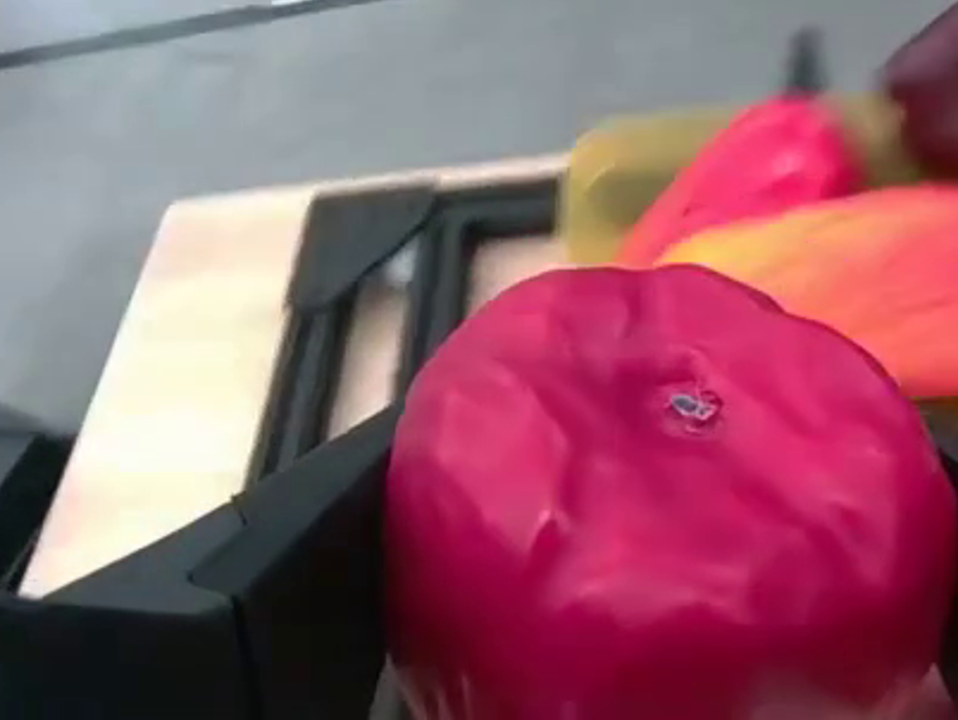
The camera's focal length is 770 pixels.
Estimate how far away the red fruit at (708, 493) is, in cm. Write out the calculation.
Real size ≈ 5.9 cm
Edge pixels: (387, 493), (952, 493)
Size in pixels = 952 - 387 = 565 px
Depth = focal length * real size / size in pixels = 770 * 5.9 / 565 = 8.0 cm
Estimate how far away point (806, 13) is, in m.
1.571
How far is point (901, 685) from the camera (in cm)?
7.6
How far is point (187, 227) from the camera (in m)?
0.396
